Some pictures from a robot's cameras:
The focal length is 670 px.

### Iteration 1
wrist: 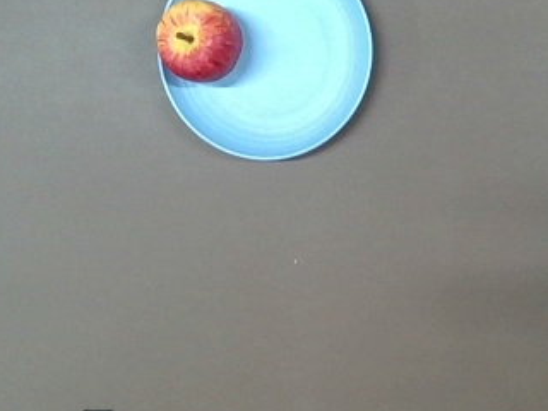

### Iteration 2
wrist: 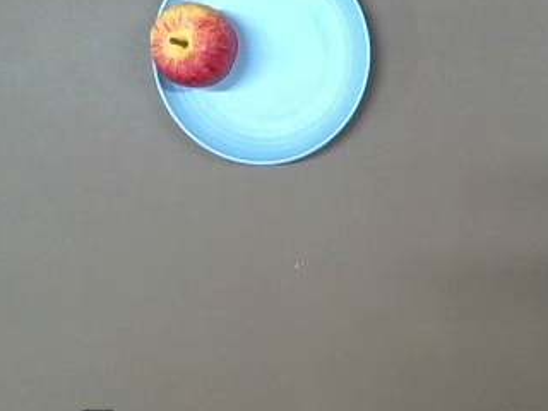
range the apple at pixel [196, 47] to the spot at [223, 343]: 11.6 inches.
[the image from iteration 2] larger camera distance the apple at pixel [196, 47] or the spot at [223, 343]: The spot at [223, 343].
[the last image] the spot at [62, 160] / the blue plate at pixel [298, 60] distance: 10.0 inches.
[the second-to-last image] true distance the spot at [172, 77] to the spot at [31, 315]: 11.5 inches.
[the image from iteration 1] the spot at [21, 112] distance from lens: 27.2 inches.
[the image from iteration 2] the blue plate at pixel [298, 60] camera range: 24.3 inches.
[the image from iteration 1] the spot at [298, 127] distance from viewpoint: 25.0 inches.
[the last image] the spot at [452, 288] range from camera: 25.0 inches.
